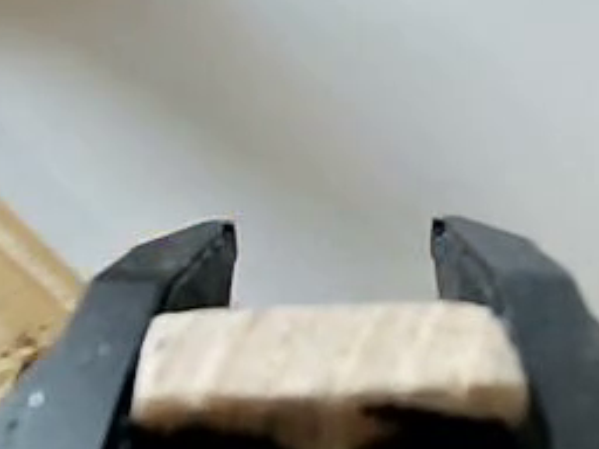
Comparing the point at 188,279 with the point at 382,387, the object at greater depth is the point at 188,279.
The camera sees the point at 562,389 at a depth of 6.3 centimetres.
Judging by eye, the point at 38,396 is 6.6 centimetres from the camera.
Looking through the camera, the point at 307,365 is about 6.3 centimetres away.
